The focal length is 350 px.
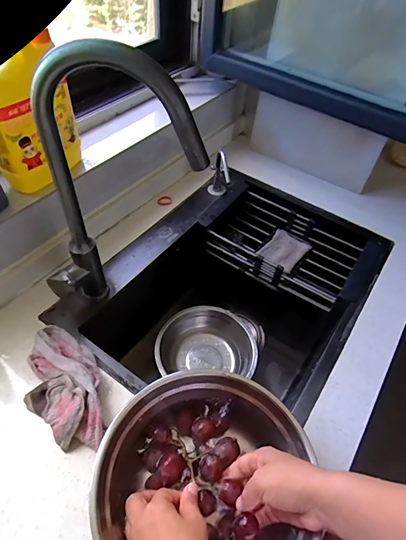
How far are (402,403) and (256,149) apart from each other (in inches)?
47.86

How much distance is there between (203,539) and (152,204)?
0.65m

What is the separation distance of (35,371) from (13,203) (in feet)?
0.90

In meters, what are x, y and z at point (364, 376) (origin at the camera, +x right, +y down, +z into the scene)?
(0.263, 0.174, 0.576)

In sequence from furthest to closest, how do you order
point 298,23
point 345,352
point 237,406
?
point 298,23 → point 345,352 → point 237,406

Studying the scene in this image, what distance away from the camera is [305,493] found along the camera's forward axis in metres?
0.35

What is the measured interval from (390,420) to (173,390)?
1.35 meters

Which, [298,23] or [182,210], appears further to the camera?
[298,23]

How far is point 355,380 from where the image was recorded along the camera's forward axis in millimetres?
570

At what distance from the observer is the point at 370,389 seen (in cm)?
56.3

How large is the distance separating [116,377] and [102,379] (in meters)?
0.02

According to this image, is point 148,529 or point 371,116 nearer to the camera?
point 148,529

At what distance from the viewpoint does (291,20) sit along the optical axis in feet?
4.00

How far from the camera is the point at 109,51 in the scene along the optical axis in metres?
0.33

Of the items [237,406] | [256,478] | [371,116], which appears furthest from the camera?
[371,116]

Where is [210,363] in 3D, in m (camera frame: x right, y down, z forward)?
(0.017, 0.210, 0.792)

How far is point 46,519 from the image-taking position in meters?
0.43

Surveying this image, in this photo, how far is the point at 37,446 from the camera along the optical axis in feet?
1.57

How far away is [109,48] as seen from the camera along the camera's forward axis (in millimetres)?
324

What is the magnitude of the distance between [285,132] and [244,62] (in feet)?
0.64

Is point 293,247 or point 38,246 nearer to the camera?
point 38,246

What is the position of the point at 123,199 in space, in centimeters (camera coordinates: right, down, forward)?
(-17.5, -15.4, 77.5)

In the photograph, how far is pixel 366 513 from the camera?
32.6cm
